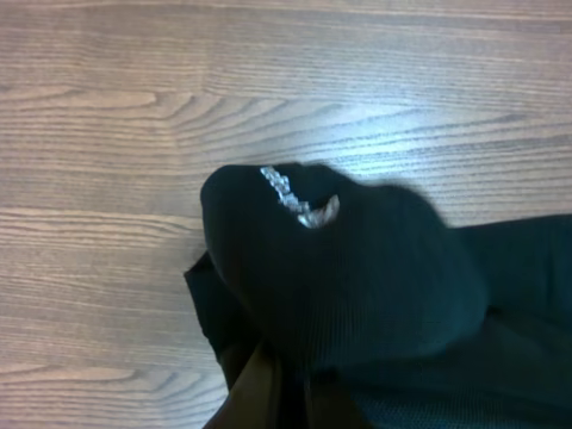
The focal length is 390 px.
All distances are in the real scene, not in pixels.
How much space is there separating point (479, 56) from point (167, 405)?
0.481 metres

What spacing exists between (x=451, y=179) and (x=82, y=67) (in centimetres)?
38.9

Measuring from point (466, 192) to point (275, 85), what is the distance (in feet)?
0.728

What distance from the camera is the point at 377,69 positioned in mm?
387

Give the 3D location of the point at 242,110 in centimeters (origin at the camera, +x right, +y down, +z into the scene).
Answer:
(-4.3, -10.5, 39.0)

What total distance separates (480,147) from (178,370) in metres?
0.386

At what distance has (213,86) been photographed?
390 mm

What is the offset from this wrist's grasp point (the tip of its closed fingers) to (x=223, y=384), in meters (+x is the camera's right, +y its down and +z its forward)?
(-0.066, 0.143, 0.307)

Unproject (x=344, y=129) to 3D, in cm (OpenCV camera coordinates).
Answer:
(6.0, -8.6, 38.9)

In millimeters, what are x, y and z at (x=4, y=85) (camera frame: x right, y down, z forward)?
(-284, -130, 393)

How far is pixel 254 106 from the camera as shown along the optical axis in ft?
1.280

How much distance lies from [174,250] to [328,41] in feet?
0.861

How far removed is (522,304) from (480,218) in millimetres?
100

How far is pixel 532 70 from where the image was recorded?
38.4 cm

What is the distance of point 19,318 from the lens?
15.82 inches

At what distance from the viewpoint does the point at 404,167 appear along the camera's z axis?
1.279ft

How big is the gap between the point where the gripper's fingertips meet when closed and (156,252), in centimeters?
33.0

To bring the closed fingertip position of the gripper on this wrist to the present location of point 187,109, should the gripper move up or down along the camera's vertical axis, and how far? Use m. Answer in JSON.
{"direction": "up", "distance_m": 0.140}

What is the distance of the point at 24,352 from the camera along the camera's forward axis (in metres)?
0.403

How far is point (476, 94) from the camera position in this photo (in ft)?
1.266

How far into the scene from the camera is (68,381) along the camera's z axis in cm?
40.4

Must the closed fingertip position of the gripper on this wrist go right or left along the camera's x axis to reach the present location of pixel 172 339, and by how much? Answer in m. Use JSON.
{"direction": "left", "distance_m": 0.118}
